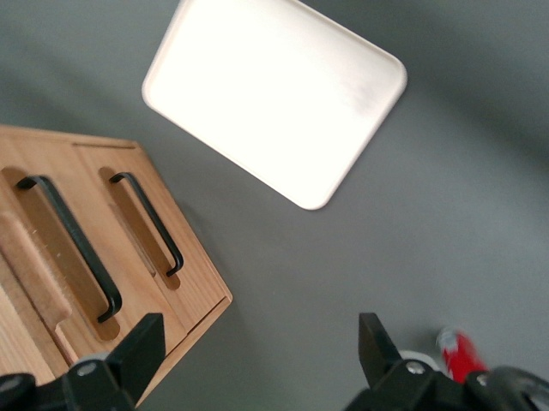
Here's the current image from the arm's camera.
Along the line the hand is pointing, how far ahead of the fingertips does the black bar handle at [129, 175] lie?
Around 13.2 inches.

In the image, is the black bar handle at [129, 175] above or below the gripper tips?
Above.

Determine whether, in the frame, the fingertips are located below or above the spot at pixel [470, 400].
Above.

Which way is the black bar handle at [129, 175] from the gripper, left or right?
Left.

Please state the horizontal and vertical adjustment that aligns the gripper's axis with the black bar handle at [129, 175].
8.3 inches to the left and 2.1 inches up.

